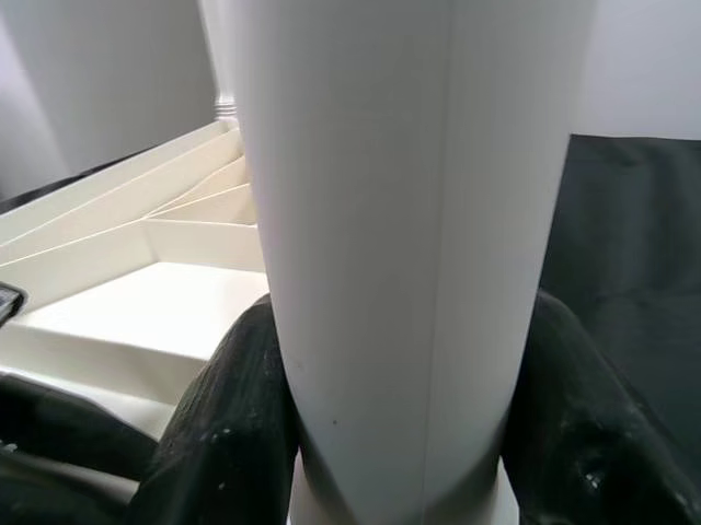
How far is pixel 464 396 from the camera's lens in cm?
5.7

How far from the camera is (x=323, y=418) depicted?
0.060 meters

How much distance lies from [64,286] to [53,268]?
1.3cm

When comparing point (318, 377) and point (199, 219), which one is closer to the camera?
point (318, 377)

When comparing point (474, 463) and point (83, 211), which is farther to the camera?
point (83, 211)

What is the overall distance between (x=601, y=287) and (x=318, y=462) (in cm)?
22.0

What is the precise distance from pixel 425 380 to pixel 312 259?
0.067ft

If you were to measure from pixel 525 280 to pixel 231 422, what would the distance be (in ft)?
0.132

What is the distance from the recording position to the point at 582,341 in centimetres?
6.2

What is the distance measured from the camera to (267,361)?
62 millimetres

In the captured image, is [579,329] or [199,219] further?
[199,219]

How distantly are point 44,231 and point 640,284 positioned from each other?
1.220 ft

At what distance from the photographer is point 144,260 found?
30.6 centimetres

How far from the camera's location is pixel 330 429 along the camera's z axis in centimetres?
6.1

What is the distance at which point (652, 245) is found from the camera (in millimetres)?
272

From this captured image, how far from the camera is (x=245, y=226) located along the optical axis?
11.18 inches

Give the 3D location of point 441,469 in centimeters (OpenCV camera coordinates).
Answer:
(1.3, 3.0, 6.2)

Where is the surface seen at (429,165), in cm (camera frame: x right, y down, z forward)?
(0.9, -1.0, 5.0)

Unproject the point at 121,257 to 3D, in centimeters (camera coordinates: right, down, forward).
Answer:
(-15.7, 0.1, 30.0)

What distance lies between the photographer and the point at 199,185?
1.251 ft

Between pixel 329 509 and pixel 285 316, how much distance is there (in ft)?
0.109
